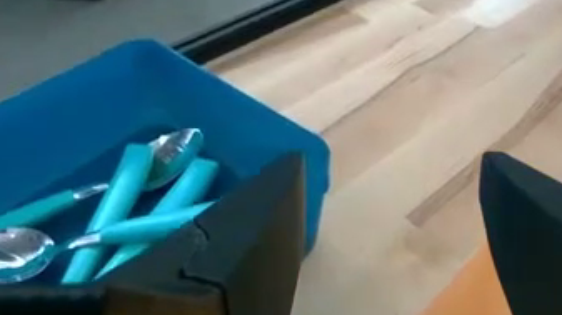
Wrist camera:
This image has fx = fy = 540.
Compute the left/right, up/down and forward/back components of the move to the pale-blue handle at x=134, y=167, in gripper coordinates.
left by 14.3 cm, down by 11.1 cm and forward by 20.2 cm
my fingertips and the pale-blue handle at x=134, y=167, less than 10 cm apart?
nope
